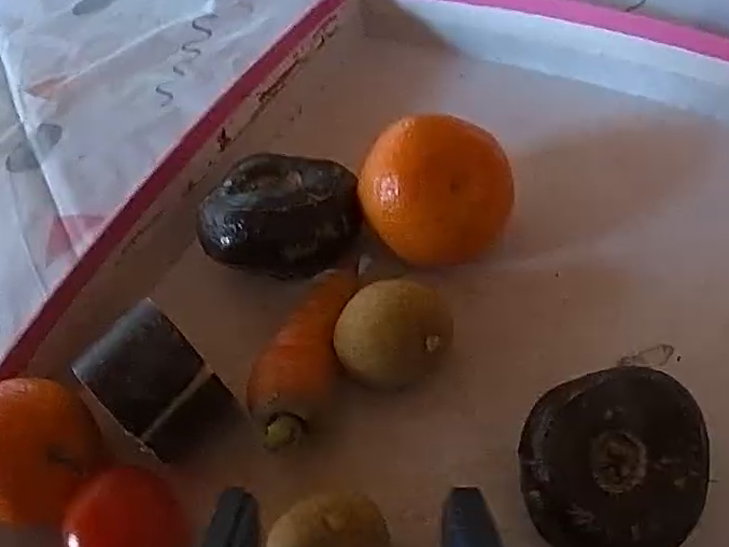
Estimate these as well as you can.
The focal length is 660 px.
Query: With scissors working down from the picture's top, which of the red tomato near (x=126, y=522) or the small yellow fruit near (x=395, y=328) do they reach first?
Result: the small yellow fruit
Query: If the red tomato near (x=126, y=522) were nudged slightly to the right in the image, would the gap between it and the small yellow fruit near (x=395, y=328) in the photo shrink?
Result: yes
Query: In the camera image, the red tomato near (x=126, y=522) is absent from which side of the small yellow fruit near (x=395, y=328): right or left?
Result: right
